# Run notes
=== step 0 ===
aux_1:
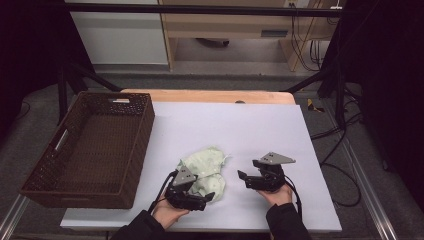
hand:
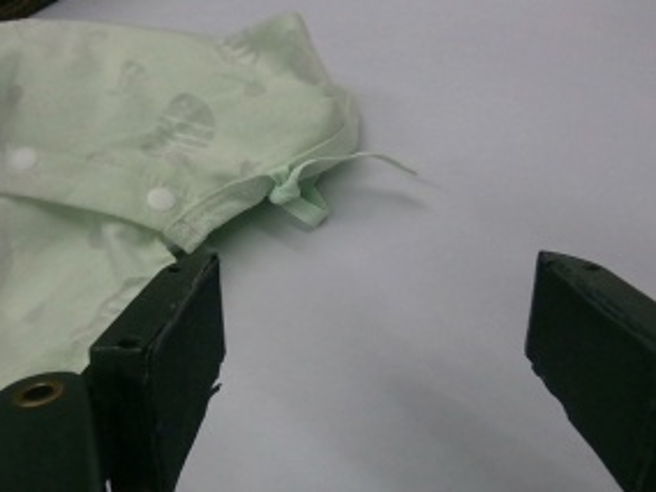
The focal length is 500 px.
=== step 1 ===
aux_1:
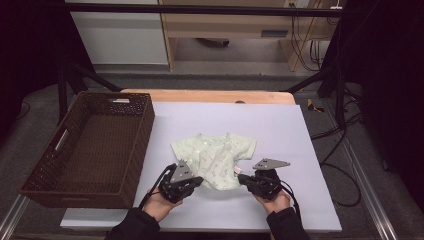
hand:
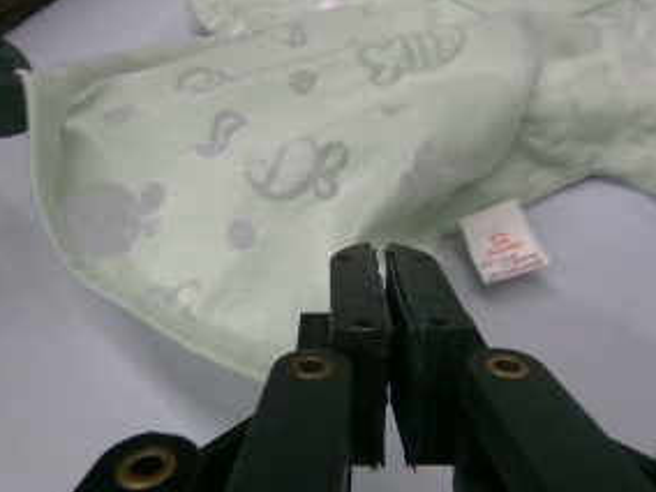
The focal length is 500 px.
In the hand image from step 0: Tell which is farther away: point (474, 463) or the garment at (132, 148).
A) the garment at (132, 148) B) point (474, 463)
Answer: A)
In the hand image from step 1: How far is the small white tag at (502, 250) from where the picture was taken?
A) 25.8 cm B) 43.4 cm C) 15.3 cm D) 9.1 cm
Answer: C)
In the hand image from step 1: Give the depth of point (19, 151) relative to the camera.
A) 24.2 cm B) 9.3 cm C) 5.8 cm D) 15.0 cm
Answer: A)
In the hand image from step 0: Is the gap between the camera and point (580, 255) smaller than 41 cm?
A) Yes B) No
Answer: A)
